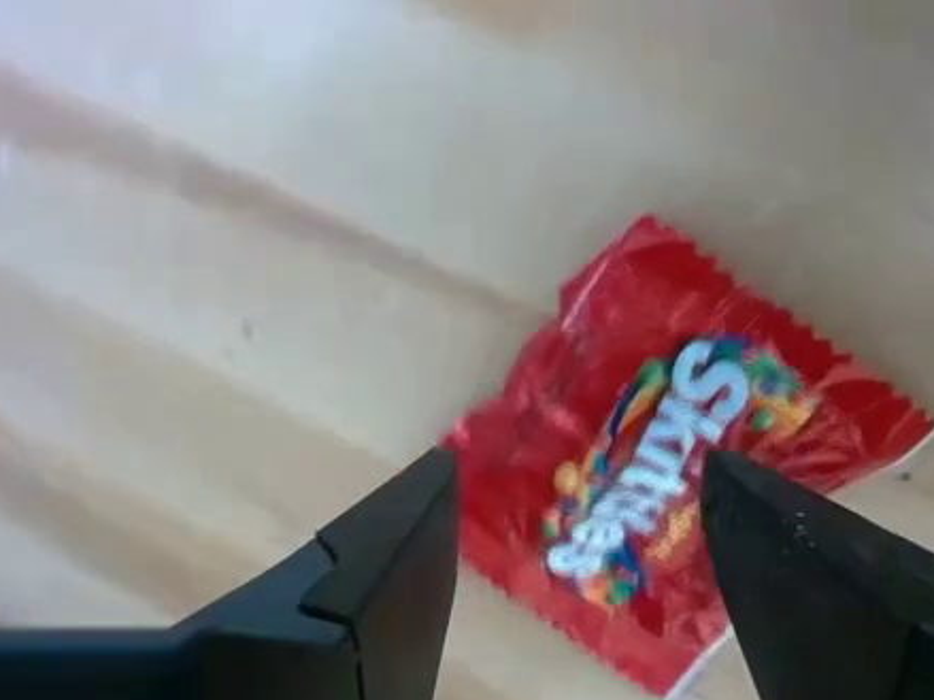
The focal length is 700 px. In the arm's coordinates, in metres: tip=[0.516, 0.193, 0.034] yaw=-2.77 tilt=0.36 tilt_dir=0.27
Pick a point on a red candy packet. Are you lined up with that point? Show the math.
Red candy packet: at (673, 371)
Spot straight below the gripper: (631, 438)
Offset right in the picture ≈ 0.006 m
Offset up in the picture ≈ 0.013 m
Picture right, in the arm's axes = (cos(yaw), sin(yaw)) = (cos(-2.77), sin(-2.77)) = (-0.932, -0.363)
Picture up, in the arm's axes = (-sin(yaw), cos(yaw)) = (0.363, -0.932)
Move = offset right · picture right + offset up · picture up = 0.006 · (-0.932, -0.363) + 0.013 · (0.363, -0.932) = (-0.001, -0.014) m
New position = tip + move = (0.516, 0.193) + (-0.001, -0.014) = (0.515, 0.179) m
Distance to move = √((-0.001)² + (-0.014)²) = 0.014 m
Lined up (within 0.02 m)? 0.014 < 0.02, so yes
